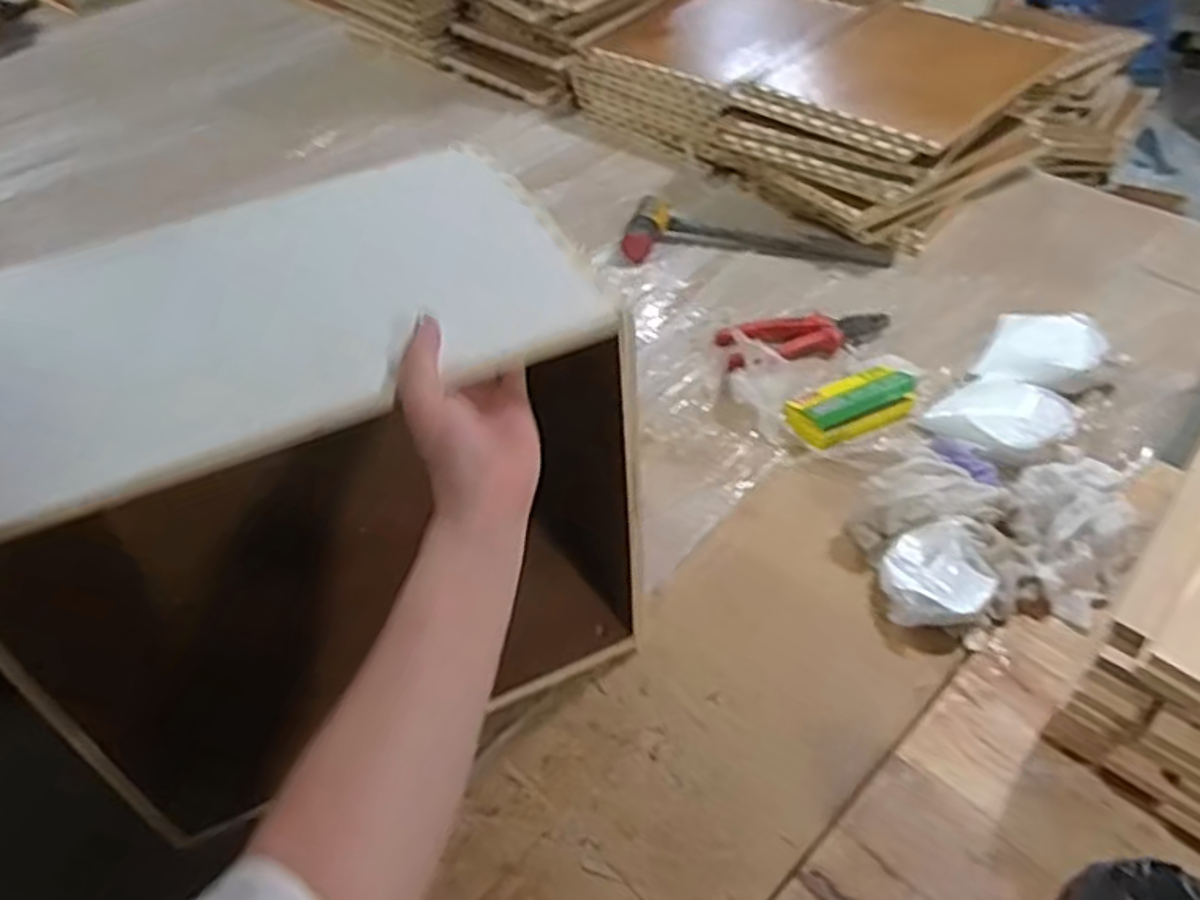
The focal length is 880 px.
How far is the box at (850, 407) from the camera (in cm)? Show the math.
Edge pixels: (790, 430), (918, 380)
True span across the line of sight ≈ 13.9 cm
Span in pixels = √((918 - 790)² + (430 - 380)²) = 137 px
Distance = focal length × true span / span in pixels = 880 × 13.9 / 137 = 89.3 cm
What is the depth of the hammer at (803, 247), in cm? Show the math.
Edge pixels: (620, 247), (893, 252)
True span across the line of sight ≈ 35.2 cm
Span in pixels = √((893 - 620)² + (252 - 247)²) = 273 px
Distance = focal length × true span / span in pixels = 880 × 35.2 / 273 = 113.5 cm
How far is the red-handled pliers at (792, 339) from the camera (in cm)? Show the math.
Edge pixels: (715, 344), (890, 318)
True span across the line of sight ≈ 20.0 cm
Span in pixels = √((890 - 715)² + (344 - 318)²) = 177 px
Distance = focal length × true span / span in pixels = 880 × 20.0 / 177 = 99.4 cm
